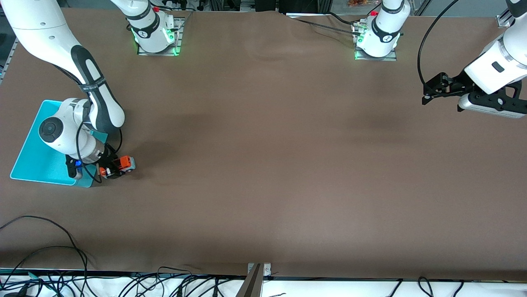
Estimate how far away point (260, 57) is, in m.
1.231
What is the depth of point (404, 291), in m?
0.947
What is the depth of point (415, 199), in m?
1.042
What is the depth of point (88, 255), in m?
0.976
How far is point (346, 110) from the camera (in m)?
1.162
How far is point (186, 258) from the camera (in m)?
0.971
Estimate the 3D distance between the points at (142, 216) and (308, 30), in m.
1.091
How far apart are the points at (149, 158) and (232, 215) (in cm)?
41.0
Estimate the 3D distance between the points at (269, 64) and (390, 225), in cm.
83.3
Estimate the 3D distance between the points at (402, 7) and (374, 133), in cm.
48.6
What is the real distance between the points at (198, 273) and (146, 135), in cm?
58.5
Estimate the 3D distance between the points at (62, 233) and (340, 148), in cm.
111.9
